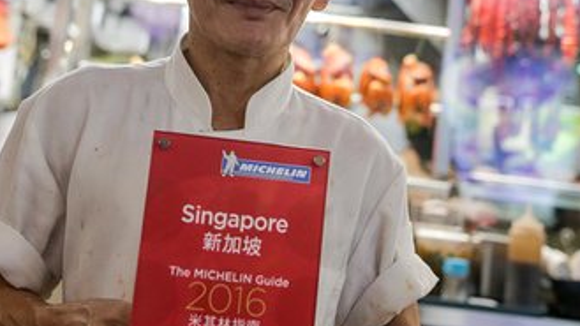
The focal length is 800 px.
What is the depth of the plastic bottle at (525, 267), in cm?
292.4
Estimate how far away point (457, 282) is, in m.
2.943
